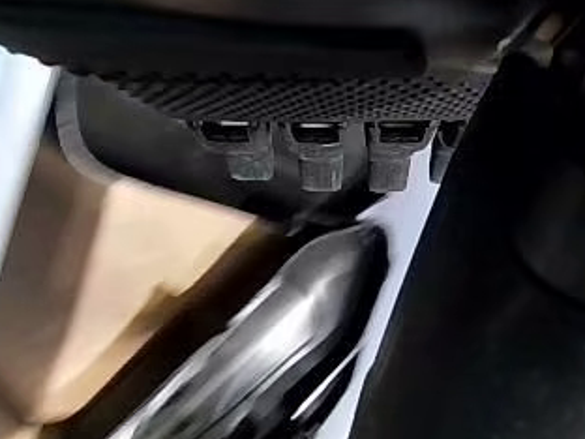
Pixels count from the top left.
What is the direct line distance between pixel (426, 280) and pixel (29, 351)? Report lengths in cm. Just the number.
32.2
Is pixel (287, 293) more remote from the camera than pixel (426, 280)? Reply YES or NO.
YES.
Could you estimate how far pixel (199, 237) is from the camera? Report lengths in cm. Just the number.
33.1
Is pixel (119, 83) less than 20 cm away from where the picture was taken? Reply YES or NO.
YES.
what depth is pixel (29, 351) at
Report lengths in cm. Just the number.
33.9
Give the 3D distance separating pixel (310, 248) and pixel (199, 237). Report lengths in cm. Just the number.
8.3
